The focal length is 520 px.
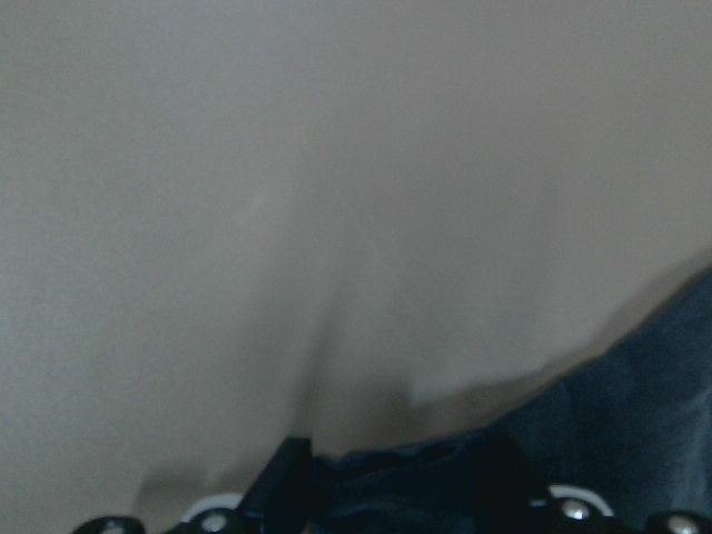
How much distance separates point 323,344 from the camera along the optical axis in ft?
0.511

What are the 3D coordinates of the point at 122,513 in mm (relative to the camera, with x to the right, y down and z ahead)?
(-60, 62, 132)

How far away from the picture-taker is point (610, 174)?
0.206 m

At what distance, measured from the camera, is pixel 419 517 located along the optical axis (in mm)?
150

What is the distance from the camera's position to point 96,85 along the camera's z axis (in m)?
0.141

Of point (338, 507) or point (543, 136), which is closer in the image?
point (338, 507)

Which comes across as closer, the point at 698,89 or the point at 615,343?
the point at 615,343

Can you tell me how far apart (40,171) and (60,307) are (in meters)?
0.036

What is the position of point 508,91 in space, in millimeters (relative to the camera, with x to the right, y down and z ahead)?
(57, -67, 194)

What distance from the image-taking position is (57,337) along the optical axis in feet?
0.432

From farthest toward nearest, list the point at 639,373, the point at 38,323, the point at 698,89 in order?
1. the point at 698,89
2. the point at 639,373
3. the point at 38,323

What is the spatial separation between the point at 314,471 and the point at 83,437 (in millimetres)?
61

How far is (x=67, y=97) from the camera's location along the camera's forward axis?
0.455 ft

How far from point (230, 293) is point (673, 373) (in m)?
0.158

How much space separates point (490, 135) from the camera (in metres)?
0.188

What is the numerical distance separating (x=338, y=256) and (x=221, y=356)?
46 millimetres

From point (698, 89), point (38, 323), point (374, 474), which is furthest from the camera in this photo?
point (698, 89)

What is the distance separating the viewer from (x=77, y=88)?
14.0cm

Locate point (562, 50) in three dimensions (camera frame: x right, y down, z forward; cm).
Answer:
(8.4, -8.9, 21.0)

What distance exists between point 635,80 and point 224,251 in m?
0.190

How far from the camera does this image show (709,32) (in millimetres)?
247

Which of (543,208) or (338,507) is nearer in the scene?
(338,507)

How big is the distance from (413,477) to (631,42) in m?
0.205
